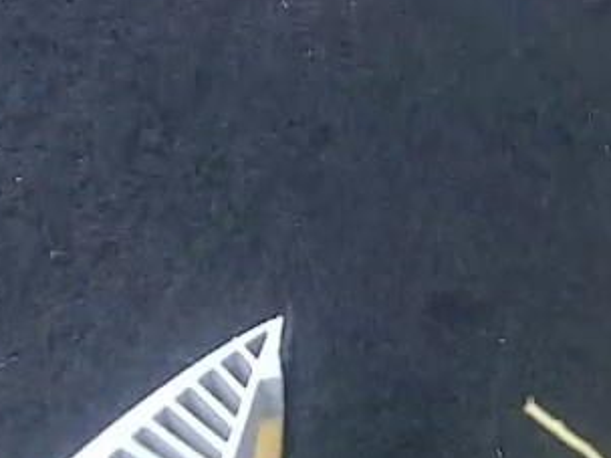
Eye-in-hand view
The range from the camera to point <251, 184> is 8in.
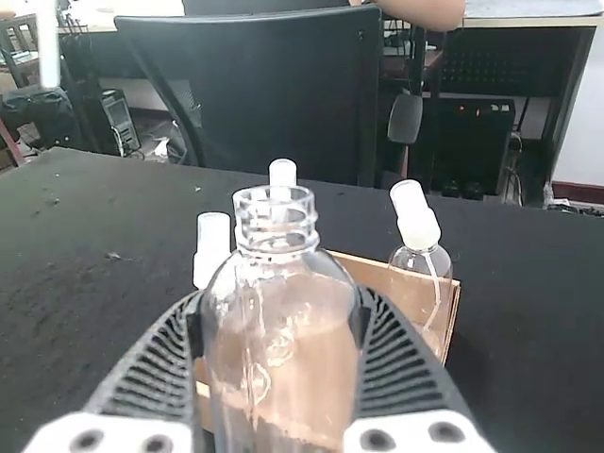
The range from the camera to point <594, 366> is 12in.
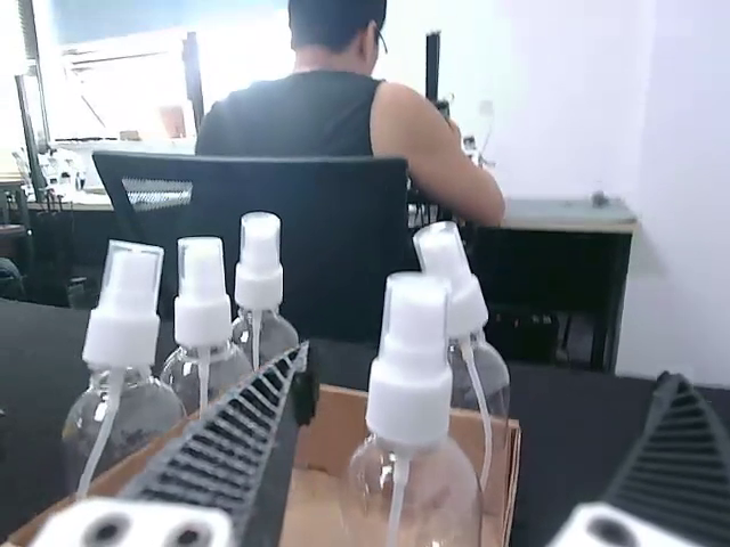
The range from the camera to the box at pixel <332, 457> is 11in.
